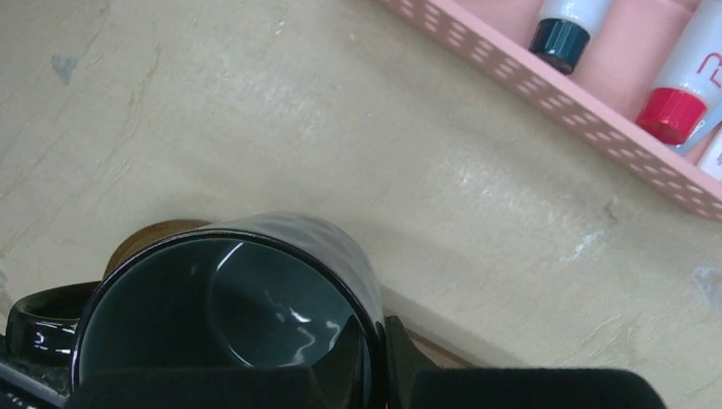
How far from the camera would you say point (x=332, y=9) is? Reply in plain English.
Depth: 261 mm.
depth of point (x=626, y=127)
Reply in plain English.
The camera is 172 mm from point (x=626, y=127).
Need the camera-distance difference: point (x=562, y=245) minus point (x=37, y=344). Reply in plain English.
Close to 122 mm.
